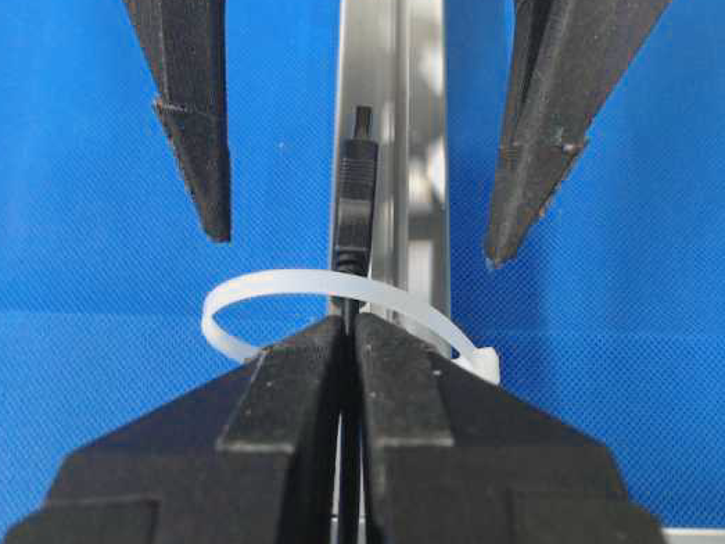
Q: Tell me the distance from the viewpoint to the point at (458, 534).
[A] 2.7 inches
[B] 1.6 inches
A: [A] 2.7 inches
Q: how far the point at (616, 290) from the point at (383, 208)
[A] 1.6 inches
[B] 4.6 inches
[C] 2.7 inches
[D] 0.9 inches
A: [C] 2.7 inches
Q: Looking at this photo, what's the depth of the point at (715, 235)?
[A] 10.0 inches
[B] 21.5 inches
A: [A] 10.0 inches
